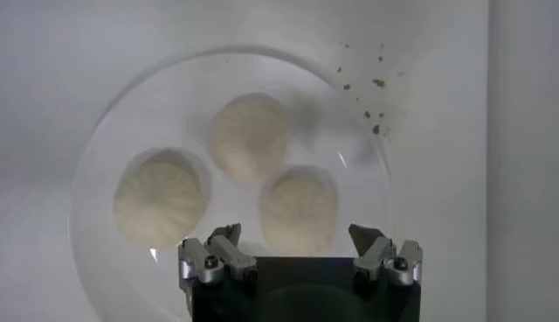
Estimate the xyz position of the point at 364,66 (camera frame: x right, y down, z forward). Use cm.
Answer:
(9.7, -11.5, 34.3)

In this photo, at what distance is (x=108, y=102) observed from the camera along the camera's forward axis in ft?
0.97

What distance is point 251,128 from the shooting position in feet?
1.01

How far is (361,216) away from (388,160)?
0.07 m

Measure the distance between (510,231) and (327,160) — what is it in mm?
238

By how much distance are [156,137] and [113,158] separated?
0.04 meters

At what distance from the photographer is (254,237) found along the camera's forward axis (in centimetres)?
30.7

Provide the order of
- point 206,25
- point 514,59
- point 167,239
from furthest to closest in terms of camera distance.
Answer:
point 514,59 → point 206,25 → point 167,239

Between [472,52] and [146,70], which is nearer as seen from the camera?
[146,70]

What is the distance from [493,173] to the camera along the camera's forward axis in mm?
359

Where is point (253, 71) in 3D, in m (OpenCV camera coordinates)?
(-0.030, -0.095, 0.297)

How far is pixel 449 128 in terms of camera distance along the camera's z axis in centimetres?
35.7

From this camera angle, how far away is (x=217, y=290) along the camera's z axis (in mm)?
136

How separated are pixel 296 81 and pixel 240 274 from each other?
0.22m

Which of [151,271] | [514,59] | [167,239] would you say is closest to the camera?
[167,239]

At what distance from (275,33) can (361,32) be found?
0.10m

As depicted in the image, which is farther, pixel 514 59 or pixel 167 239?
pixel 514 59

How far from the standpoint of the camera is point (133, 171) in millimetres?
280

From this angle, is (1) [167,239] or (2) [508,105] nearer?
(1) [167,239]

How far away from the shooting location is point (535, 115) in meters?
0.32

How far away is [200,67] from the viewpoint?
0.29 meters

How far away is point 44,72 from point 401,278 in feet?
1.19

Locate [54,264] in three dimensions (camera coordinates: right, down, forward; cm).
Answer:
(-22.1, 9.7, 27.8)
